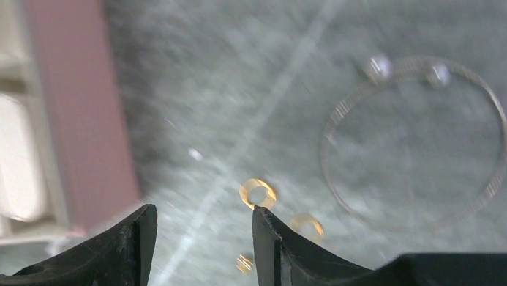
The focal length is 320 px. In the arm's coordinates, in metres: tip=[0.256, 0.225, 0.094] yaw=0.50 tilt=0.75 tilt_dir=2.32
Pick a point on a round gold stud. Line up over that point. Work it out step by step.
Round gold stud: at (252, 183)
Spot straight below the gripper: (236, 182)
Gap right in the image ≈ 0.012 m
Gap up in the image ≈ -0.001 m
Image right, in the arm's axes = (cos(yaw), sin(yaw)) = (cos(0.50), sin(0.50)) = (0.878, 0.479)
Image up, in the arm's axes = (-sin(yaw), cos(yaw)) = (-0.479, 0.878)
Move = gap right × image right + gap up × image up = 0.012 × (0.878, 0.479) + (-0.001) × (-0.479, 0.878) = (0.011, 0.005) m
Target = tip + move = (0.256, 0.225) + (0.011, 0.005) = (0.267, 0.230) m
Length of the move = √(0.011² + 0.005²) = 0.012 m
Lined up already (within 0.02 m)? 0.012 < 0.02, so yes
